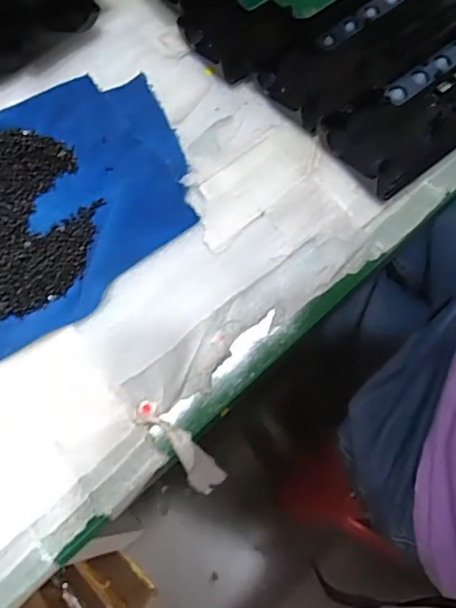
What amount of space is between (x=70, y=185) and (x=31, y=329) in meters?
0.10

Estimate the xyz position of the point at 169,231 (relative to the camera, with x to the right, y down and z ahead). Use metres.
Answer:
(-0.039, -0.049, 0.357)

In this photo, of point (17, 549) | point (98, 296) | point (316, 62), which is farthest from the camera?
point (316, 62)

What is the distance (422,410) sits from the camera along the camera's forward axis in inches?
19.26

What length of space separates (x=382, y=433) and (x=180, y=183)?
0.917 feet

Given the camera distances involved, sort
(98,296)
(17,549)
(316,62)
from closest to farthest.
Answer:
(17,549) → (98,296) → (316,62)

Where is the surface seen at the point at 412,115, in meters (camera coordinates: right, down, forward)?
(0.125, -0.131, 0.378)

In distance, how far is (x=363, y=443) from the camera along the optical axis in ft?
1.65

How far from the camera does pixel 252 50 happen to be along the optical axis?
392 millimetres

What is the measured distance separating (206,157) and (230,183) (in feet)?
0.09

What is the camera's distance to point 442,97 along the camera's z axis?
38.1 cm

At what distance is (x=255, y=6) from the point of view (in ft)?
1.35

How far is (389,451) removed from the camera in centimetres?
49.5

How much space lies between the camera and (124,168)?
1.196ft

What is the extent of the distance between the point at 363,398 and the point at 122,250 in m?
0.26

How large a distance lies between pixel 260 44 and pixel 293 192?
0.402 ft

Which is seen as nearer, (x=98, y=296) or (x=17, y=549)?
(x=17, y=549)

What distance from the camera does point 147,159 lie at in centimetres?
36.5

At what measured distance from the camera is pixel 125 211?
14.07 inches

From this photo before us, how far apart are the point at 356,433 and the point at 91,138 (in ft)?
1.09

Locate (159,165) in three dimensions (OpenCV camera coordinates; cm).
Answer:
(-4.7, -9.6, 36.4)

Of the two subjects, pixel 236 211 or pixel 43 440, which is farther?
pixel 236 211

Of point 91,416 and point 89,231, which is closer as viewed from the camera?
point 91,416
